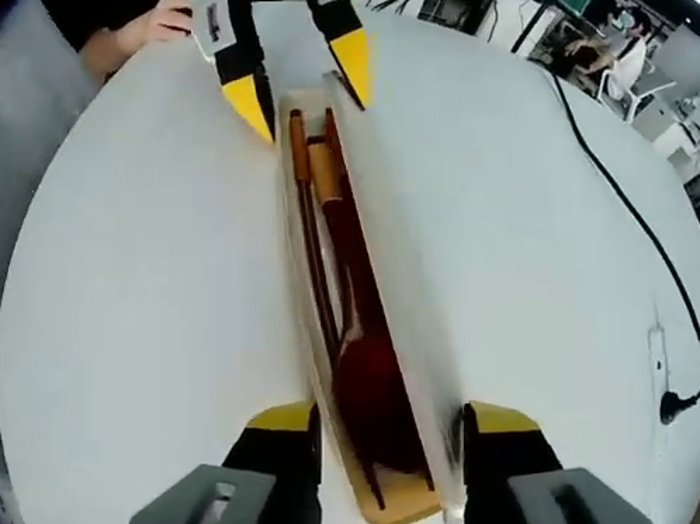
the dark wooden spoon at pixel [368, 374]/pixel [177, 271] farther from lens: Pixel [177, 271].
